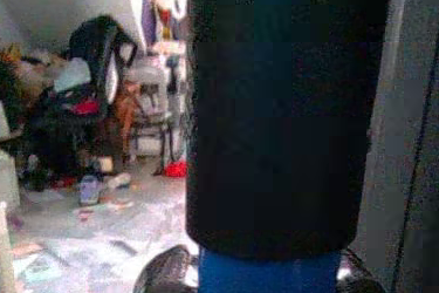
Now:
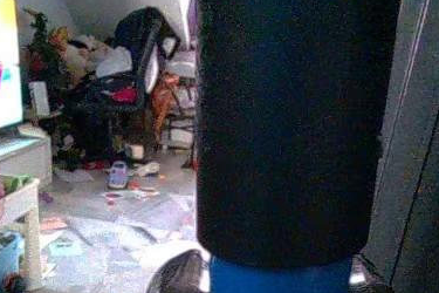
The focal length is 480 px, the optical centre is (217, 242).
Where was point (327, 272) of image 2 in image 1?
on the gripper
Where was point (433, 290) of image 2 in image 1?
out of view
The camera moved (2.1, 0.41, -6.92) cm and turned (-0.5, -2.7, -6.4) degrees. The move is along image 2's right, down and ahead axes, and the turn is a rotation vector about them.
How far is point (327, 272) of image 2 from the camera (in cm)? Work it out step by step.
Same point in image 1: it moves with the camera, so can't triangulate
Depth ≈ 6.4 cm
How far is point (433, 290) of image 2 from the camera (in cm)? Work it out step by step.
Same point in image 1: out of view, so can't triangulate
Depth ≈ 79.8 cm
